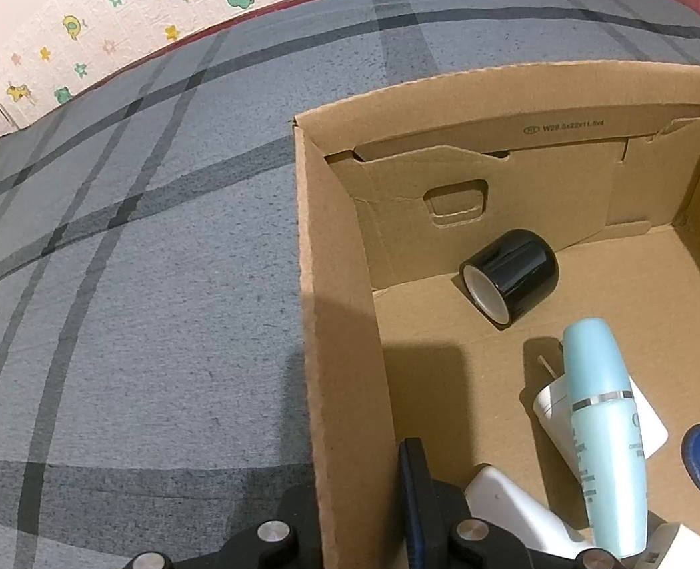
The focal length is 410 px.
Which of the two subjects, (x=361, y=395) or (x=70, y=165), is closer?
(x=361, y=395)

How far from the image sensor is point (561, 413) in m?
0.14

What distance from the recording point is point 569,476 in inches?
5.76

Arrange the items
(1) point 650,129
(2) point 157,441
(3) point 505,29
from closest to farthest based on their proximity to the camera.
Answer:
(1) point 650,129, (2) point 157,441, (3) point 505,29

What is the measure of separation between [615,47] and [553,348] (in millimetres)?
467

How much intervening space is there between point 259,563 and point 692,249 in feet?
0.90

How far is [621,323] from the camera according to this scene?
0.18 meters

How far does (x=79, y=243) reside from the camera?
37.0 centimetres

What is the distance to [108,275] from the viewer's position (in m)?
0.32

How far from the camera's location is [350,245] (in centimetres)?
14.9

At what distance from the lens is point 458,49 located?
0.42m

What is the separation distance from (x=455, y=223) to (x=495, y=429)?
101mm

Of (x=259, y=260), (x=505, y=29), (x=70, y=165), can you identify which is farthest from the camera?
(x=70, y=165)

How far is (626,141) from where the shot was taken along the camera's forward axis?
15.6 centimetres

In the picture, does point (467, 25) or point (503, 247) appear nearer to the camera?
point (503, 247)

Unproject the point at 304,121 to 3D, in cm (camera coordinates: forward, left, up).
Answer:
(14.9, 1.8, 6.3)

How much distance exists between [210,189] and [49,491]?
0.28 metres

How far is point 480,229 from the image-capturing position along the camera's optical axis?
0.20 metres

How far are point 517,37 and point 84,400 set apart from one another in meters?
0.59

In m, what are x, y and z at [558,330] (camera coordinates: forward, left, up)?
(0.187, -0.105, -0.021)

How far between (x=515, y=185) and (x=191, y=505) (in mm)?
227

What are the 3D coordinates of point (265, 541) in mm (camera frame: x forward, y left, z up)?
(69, 18, -50)

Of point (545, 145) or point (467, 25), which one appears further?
point (467, 25)
